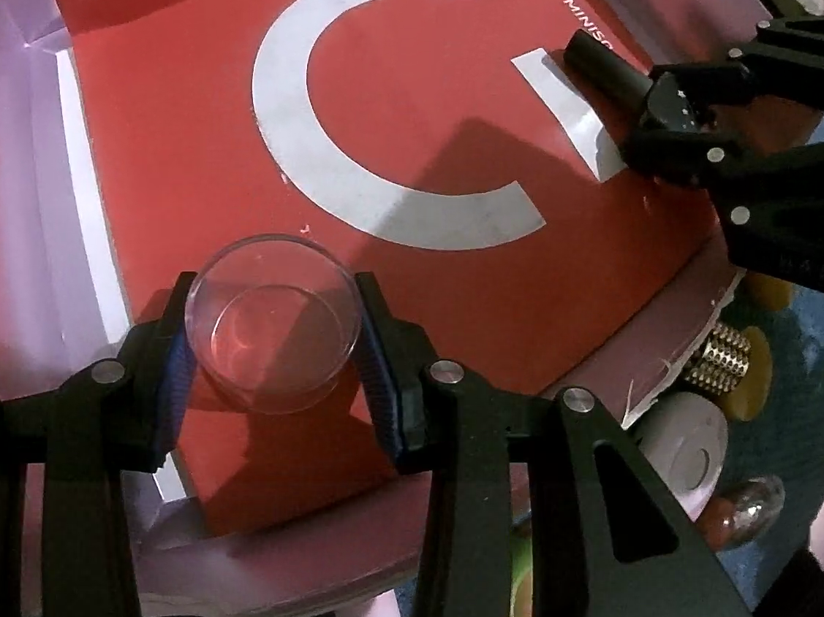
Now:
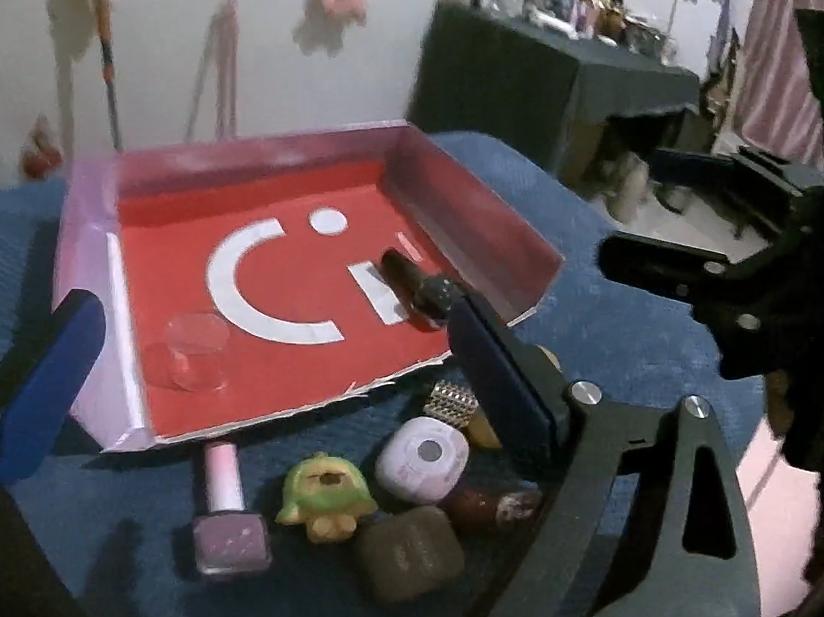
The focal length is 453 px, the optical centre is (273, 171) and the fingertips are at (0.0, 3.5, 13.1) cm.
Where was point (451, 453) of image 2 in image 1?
[717, 460]
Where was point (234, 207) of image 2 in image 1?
out of view
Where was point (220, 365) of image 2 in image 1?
[325, 322]
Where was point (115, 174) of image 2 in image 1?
out of view
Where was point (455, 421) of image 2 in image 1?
[720, 390]
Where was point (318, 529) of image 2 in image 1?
out of view
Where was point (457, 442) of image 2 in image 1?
[721, 435]
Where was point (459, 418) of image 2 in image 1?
[726, 382]
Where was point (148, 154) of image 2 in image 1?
out of view
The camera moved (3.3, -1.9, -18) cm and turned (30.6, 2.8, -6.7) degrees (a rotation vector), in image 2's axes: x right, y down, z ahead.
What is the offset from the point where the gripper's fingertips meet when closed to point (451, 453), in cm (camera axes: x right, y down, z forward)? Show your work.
In image 1: (717, 460)
Lens distortion: too large to triangulate
Depth by eye ≈ 19.0 cm
Right of the camera ≈ 9.3 cm
Down from the camera ≈ 14.8 cm
Offset = (right, down, depth) - fingertips = (9.3, 14.8, 19.0) - (0.0, 3.5, 13.1) = (9.3, 11.3, 5.9) cm
Between the fingers? no
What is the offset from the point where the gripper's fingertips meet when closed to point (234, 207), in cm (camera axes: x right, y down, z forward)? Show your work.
In image 1: out of view, so can't triangulate
Depth by eye ≈ 39.5 cm
Right of the camera = (x - centre x) · depth / focal length = (234 - 273) · 39.5 / 453 = -3.4 cm
Down from the camera = (y - centre y) · depth / focal length = (207 - 171) · 39.5 / 453 = 3.1 cm
Offset = (right, down, depth) - fingertips = (-3.4, 3.1, 39.5) - (0.0, 3.5, 13.1) = (-3.4, -0.4, 26.4) cm
Between the fingers? no
